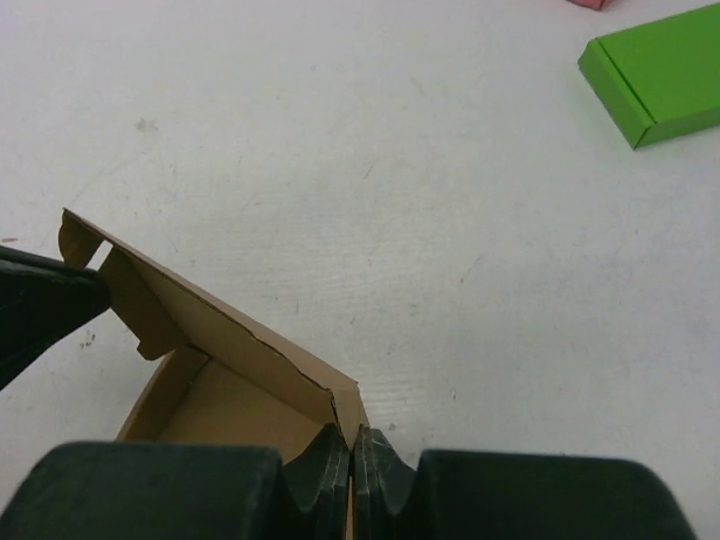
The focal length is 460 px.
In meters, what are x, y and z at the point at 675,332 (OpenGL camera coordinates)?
(0.170, -0.034, -0.249)

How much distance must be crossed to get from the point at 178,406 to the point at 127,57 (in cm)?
31.1

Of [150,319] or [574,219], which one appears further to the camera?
[574,219]

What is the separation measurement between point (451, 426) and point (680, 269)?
159 millimetres

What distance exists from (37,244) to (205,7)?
9.92 inches

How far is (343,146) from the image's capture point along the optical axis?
325 millimetres

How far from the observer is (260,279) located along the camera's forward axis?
0.951ft

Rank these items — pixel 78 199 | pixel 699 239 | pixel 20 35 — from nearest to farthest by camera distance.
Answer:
1. pixel 699 239
2. pixel 78 199
3. pixel 20 35

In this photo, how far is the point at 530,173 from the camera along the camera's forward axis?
0.983 feet

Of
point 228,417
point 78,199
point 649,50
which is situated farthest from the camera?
point 78,199

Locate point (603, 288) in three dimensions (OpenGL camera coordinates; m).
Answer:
(0.139, -0.010, -0.264)

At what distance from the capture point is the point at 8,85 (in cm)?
39.3

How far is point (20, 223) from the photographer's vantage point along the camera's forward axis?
329 mm

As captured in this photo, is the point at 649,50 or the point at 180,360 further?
the point at 649,50

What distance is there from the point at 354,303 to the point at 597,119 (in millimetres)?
208

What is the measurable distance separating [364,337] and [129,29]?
1.180 ft

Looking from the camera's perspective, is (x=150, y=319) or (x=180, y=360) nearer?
(x=150, y=319)

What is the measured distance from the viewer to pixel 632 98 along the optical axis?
0.291m

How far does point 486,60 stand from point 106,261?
0.973ft

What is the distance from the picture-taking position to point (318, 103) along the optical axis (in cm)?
34.4

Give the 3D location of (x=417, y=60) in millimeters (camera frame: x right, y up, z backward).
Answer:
(44, 161, -351)

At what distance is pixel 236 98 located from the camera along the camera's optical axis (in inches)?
14.00

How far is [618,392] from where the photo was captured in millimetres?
241
